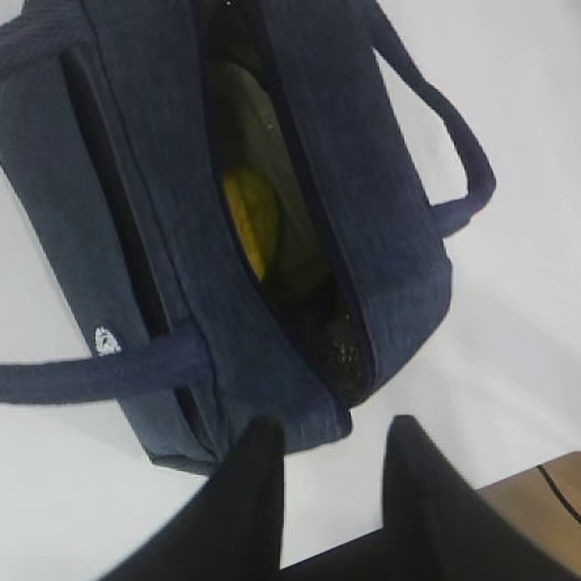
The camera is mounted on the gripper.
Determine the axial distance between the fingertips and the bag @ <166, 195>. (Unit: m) roughly 0.110 meters
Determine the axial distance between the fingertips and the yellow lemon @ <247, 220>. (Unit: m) roughly 0.195 meters
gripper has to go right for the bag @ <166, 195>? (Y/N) N
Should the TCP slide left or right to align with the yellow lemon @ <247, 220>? left
